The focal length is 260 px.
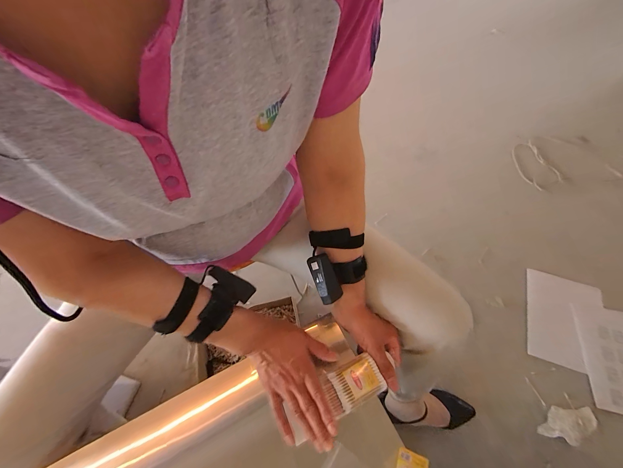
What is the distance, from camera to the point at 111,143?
181mm

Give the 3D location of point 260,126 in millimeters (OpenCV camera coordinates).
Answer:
(-43, -89, 219)

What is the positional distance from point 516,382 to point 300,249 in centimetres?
79.8

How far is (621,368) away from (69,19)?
133.0 centimetres

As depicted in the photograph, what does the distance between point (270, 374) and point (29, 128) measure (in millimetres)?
368

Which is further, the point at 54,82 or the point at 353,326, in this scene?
the point at 353,326

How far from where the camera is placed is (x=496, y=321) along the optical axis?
2.898 feet

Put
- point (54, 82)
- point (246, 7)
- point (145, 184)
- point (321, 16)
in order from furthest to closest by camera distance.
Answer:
point (145, 184), point (321, 16), point (246, 7), point (54, 82)

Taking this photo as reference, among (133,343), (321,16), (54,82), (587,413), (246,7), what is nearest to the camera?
(54,82)

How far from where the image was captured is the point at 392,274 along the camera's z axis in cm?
45.7

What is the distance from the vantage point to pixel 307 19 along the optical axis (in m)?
0.180

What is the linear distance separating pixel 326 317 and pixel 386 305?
0.347 feet

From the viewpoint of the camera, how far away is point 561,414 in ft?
2.326

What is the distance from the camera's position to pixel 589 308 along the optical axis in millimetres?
883

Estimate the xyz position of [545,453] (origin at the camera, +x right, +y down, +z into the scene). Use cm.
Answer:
(60.8, 56.9, 68.5)

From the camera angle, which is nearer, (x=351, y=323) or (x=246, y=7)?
(x=246, y=7)

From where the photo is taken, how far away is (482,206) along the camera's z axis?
1277 mm

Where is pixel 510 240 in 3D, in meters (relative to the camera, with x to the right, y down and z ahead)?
(0.820, 0.027, 1.090)

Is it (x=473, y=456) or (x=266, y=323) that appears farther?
(x=473, y=456)

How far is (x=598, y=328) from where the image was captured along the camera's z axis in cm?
85.6

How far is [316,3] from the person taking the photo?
17.4 centimetres

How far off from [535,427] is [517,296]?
37.3cm

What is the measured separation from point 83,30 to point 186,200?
0.125 meters
